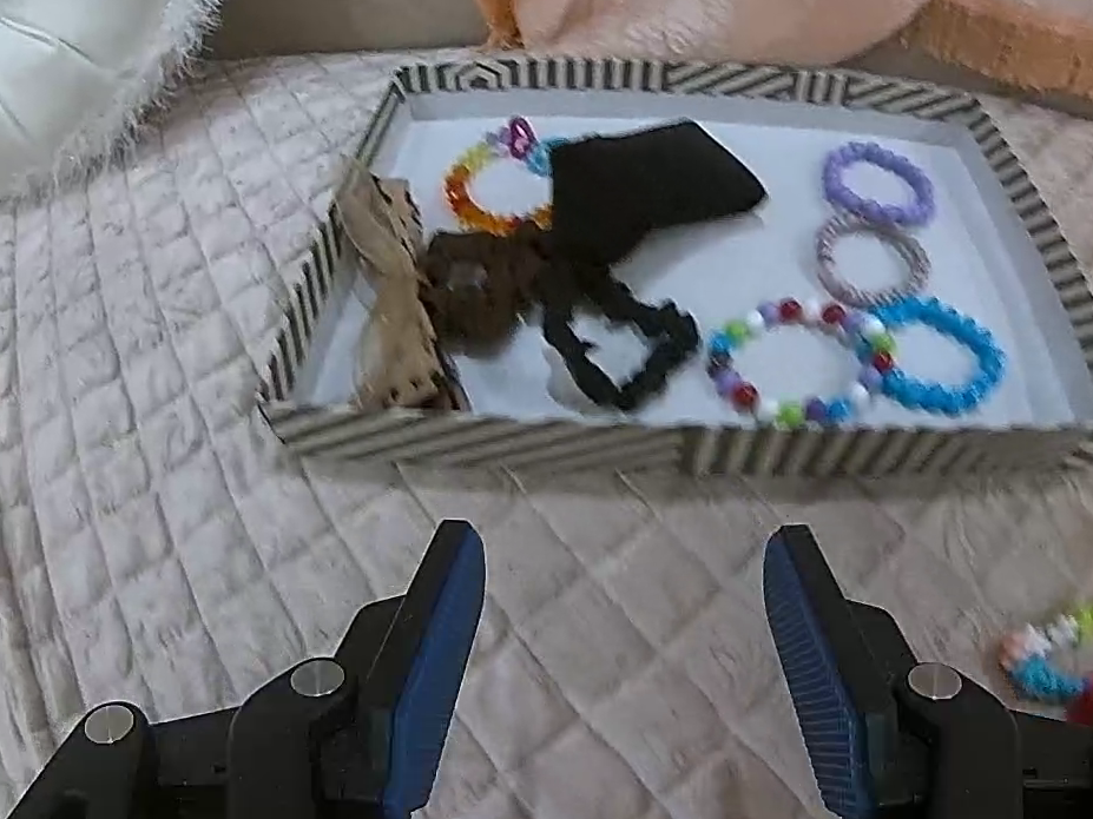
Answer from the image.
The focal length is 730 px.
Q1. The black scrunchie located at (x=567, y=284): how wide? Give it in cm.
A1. Just about 5 cm.

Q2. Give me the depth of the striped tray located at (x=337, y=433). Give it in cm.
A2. About 24 cm.

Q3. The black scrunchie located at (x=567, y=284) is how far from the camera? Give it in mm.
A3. It's about 279 mm away.

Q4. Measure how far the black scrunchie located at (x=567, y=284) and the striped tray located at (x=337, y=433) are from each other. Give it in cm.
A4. approx 10 cm

